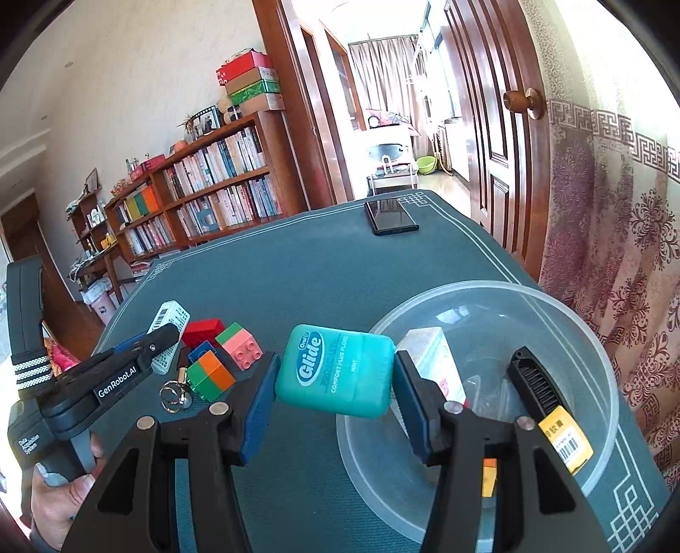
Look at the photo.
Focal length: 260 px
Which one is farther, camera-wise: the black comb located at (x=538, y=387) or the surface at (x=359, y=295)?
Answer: The surface at (x=359, y=295).
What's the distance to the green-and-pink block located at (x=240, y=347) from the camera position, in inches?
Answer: 9.7 inches.
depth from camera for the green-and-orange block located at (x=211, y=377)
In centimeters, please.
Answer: 22.4 centimeters.
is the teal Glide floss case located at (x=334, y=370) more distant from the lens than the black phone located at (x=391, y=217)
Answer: No.
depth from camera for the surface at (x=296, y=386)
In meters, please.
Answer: 0.103 meters.
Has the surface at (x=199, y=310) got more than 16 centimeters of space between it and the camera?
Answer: Yes.
